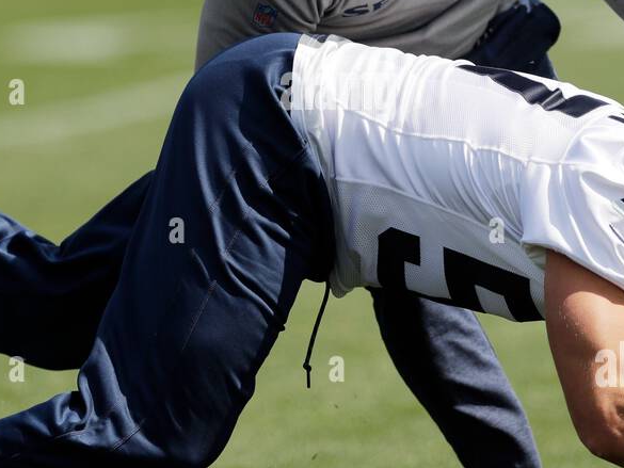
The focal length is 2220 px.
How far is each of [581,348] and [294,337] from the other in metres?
3.33

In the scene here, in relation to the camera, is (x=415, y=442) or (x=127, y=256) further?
(x=415, y=442)

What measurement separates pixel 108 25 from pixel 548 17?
8.16 metres

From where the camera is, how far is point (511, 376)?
23.4ft

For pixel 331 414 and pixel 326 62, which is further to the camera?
pixel 331 414

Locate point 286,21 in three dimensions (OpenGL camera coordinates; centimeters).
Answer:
(-6, 52, -546)

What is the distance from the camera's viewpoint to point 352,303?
8188mm

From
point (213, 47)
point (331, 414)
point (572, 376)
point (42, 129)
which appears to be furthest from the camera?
point (42, 129)

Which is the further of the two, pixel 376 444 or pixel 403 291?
pixel 376 444

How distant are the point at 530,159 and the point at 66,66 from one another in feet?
26.9

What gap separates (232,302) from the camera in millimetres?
4852

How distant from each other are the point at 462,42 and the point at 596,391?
160 centimetres

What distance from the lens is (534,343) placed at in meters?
7.57

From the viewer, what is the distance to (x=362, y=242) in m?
4.94

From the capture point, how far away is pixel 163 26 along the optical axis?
538 inches

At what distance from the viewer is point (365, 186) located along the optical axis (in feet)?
16.0

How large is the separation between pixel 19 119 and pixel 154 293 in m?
6.56

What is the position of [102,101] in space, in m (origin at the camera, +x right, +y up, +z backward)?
(-1.10, 0.69, -11.61)

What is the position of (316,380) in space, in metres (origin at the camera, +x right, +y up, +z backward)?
(0.01, -0.47, -7.20)

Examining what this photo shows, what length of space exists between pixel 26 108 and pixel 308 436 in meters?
5.29

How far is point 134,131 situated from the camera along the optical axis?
10835 millimetres

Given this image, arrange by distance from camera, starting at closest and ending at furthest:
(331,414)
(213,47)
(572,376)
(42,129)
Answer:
(572,376) → (213,47) → (331,414) → (42,129)

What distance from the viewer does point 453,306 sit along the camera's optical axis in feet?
17.2
